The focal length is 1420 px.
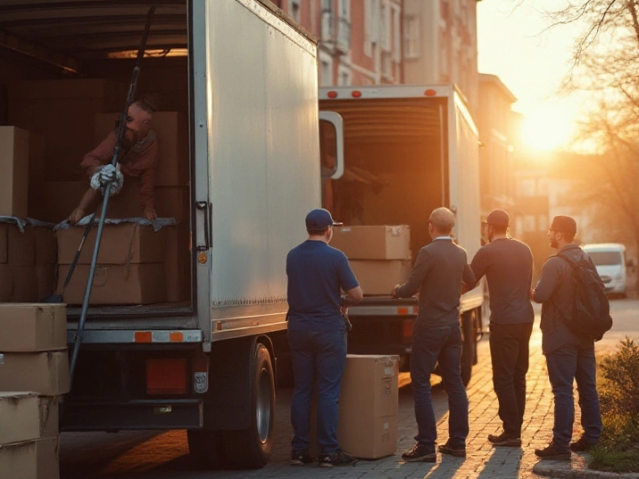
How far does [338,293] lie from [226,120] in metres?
1.76

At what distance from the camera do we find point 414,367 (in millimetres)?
10987

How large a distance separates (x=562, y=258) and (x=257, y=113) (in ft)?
8.33

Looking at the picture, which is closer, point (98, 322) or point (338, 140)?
point (98, 322)

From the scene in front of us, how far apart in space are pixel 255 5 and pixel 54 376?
347cm

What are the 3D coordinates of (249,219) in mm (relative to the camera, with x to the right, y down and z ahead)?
(-500, -140, 10144)

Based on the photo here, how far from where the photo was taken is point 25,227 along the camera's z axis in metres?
9.94

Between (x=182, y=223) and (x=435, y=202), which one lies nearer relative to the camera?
(x=182, y=223)

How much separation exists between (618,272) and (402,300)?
43.4m

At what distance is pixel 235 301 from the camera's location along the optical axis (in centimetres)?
965

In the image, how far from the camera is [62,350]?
335 inches

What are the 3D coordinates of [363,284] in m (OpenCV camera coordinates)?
(0.47, 0.48, 15.08)

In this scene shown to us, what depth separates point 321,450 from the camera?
34.8 feet

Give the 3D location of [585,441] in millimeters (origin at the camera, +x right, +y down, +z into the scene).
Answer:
(2012, 1529, 10790)

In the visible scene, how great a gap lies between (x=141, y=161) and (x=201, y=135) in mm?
1324

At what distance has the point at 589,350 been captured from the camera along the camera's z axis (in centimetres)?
1076

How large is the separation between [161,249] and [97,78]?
2556 millimetres

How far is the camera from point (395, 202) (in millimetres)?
17620

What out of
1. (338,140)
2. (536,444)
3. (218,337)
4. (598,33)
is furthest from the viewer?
(598,33)

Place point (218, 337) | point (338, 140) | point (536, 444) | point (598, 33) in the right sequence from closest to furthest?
point (218, 337) → point (536, 444) → point (338, 140) → point (598, 33)

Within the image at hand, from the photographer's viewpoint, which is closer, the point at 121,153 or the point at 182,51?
the point at 121,153

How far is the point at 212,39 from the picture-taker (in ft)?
30.2

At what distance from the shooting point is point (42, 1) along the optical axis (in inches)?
406
